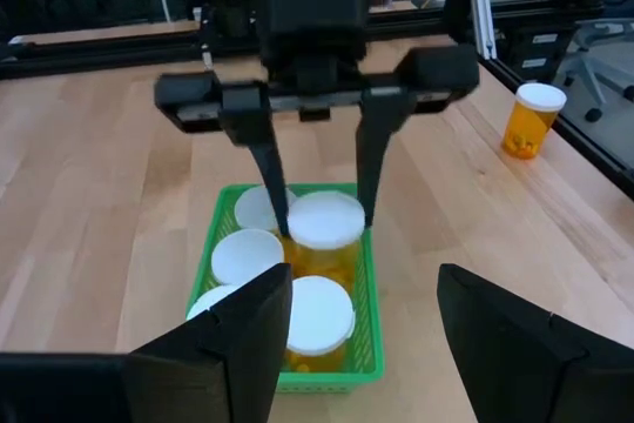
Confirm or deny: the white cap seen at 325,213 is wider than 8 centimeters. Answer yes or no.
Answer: no
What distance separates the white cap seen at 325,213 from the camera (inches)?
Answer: 8.8 inches
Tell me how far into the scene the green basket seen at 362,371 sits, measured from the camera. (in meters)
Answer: 0.211 meters
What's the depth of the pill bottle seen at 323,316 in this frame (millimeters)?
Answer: 208 millimeters
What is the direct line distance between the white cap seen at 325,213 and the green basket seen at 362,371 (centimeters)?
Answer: 9.2 centimeters
